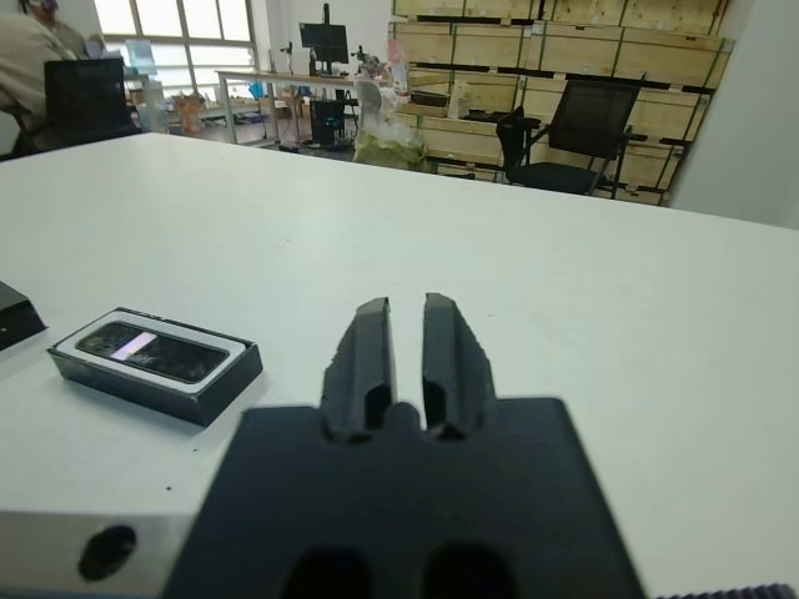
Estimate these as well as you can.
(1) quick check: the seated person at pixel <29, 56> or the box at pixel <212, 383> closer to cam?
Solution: The box
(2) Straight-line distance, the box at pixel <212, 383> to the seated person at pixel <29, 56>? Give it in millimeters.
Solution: ~2463mm
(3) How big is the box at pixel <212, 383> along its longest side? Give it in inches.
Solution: ~4.3in
